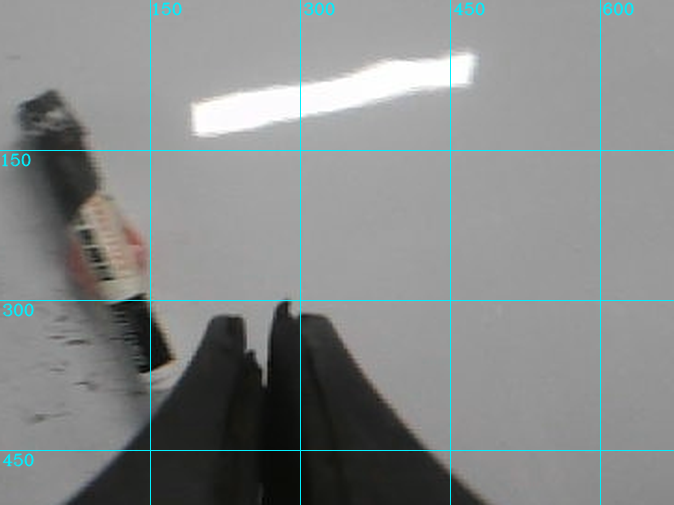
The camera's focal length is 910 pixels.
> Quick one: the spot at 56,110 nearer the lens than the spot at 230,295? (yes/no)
yes
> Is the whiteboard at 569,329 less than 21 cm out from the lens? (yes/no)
no
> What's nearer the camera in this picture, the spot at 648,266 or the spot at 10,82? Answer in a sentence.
For the spot at 648,266 versus the spot at 10,82, closer to the camera is the spot at 10,82.
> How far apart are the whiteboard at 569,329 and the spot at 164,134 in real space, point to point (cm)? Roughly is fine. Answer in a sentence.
A straight line from the whiteboard at 569,329 to the spot at 164,134 would be 19 cm long.
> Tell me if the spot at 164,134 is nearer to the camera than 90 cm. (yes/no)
yes
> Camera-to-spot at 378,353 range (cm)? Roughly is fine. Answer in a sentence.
The spot at 378,353 lies at roughly 38 cm from the camera.
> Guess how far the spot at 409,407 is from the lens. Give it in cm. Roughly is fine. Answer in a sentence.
The camera is separated from the spot at 409,407 by 38 cm.
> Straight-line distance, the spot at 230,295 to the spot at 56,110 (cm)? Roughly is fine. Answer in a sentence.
A straight line from the spot at 230,295 to the spot at 56,110 would be 10 cm long.
